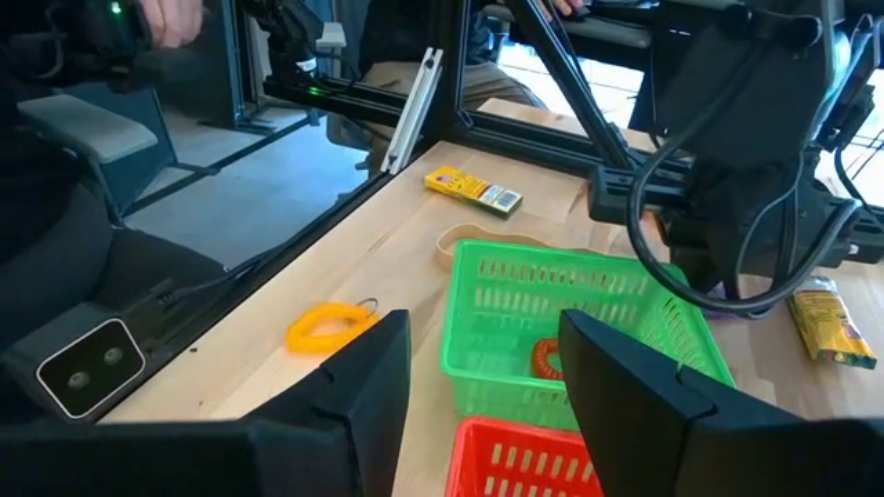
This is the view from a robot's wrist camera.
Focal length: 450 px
- Gust hitting the yellow packet at (836,344) on its outward-facing side: would it move left or right in the photo?
= left
- Would moving the gripper right in the camera's view bring it closer to the yellow packet at (836,344)?
= yes
